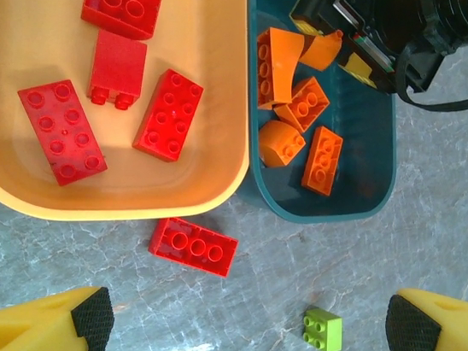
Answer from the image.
Query: Splitting the image down the middle and listing items per half, on which half's list, right or left, does the small green brick located at (322, 334) not appear?
Result: left
Query: Laying a cloth over one half of the frame, right or left, which half leaves the orange sloped lego located at (309, 103) uncovered?
Result: left
Query: Is the pixel column number of the orange sloped lego located at (309, 103) higher than that of the image's centre column?
Result: yes
